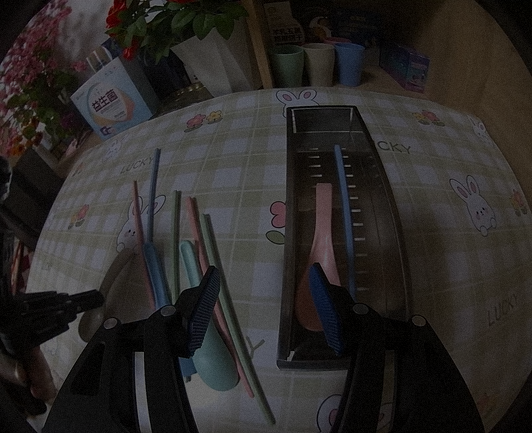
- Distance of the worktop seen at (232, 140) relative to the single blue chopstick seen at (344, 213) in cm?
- About 20 cm
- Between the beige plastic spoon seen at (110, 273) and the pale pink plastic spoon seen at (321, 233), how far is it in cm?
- About 25 cm
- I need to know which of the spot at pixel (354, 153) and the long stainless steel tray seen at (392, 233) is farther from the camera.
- The spot at pixel (354, 153)
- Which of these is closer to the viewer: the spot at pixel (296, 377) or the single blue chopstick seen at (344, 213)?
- The spot at pixel (296, 377)
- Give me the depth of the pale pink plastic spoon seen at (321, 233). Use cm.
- About 17 cm
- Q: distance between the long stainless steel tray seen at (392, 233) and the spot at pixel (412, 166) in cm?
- About 14 cm
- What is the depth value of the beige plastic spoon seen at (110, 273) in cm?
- About 20 cm
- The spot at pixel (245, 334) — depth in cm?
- About 16 cm
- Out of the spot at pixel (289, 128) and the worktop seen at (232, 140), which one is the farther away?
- The worktop seen at (232, 140)
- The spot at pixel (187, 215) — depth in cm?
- About 24 cm
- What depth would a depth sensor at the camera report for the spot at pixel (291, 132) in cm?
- About 22 cm
